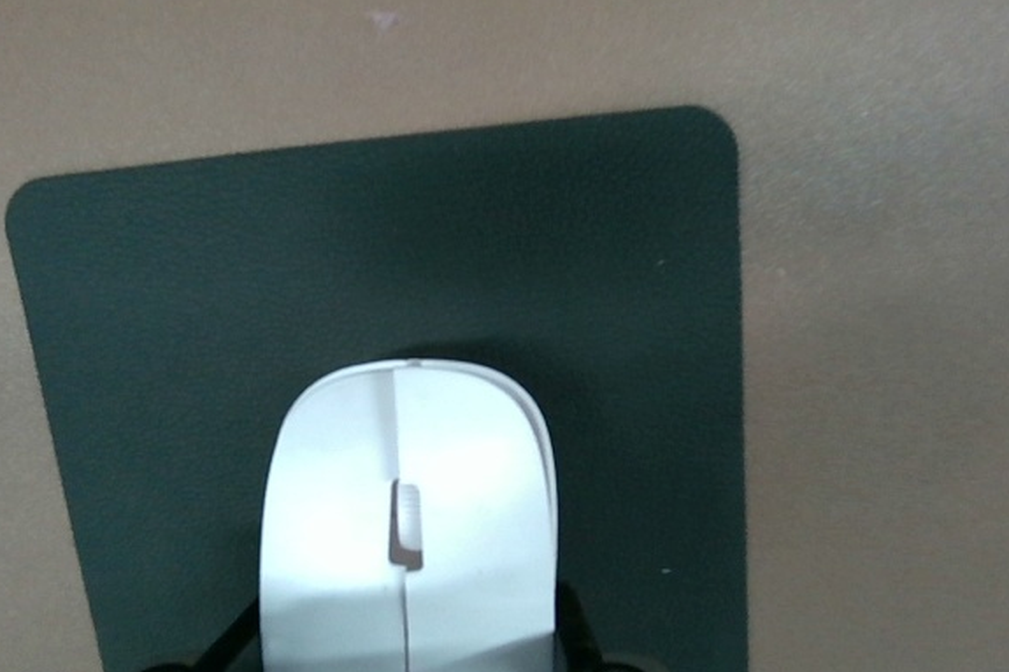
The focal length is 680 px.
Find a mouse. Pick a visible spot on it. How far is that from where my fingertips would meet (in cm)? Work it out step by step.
Where the fingertips would meet: pixel (417, 636), depth ≈ 16.4 cm
Mouse: pixel (409, 543), depth ≈ 12.5 cm
Forward = object depth - fingertip depth = 12.5 - 16.4 = -3.9 cm
Right of the fingertips ≈ 0.1 cm
Down from the fingertips ≈ -3.2 cm
Total distance = √(forward² + right² + down²) = √((-3.9)² + 0.1² + (-3.2)²) = 5.0 cm
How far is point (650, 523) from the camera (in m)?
0.163
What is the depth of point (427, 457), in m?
0.125
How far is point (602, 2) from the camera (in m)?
0.142
